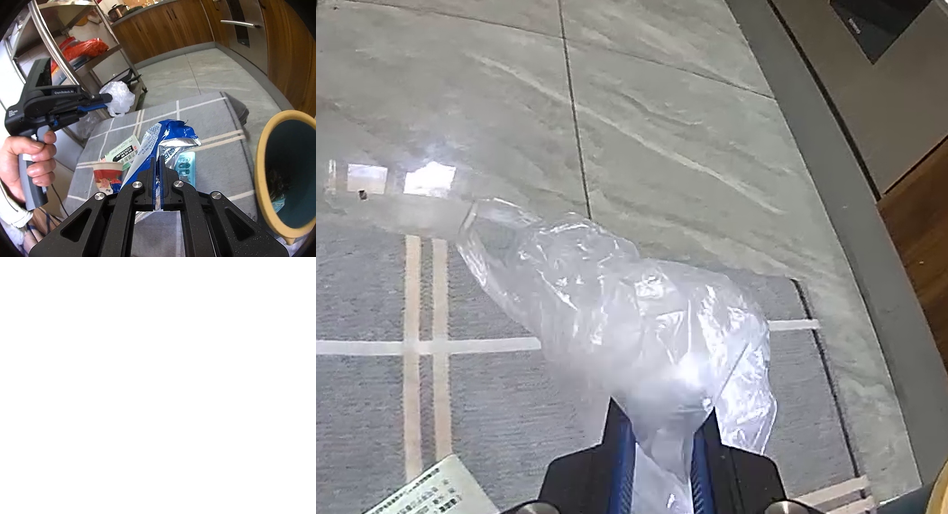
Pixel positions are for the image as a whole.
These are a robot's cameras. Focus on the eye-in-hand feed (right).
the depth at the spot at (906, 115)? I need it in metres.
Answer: Approx. 0.755 m
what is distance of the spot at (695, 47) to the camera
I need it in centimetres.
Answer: Approx. 103.8 cm
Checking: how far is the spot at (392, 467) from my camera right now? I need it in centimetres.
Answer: Approx. 22.0 cm
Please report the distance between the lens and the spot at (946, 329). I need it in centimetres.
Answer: Approx. 66.4 cm
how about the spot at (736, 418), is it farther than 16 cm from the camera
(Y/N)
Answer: N
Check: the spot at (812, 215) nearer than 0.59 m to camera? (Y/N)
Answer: N
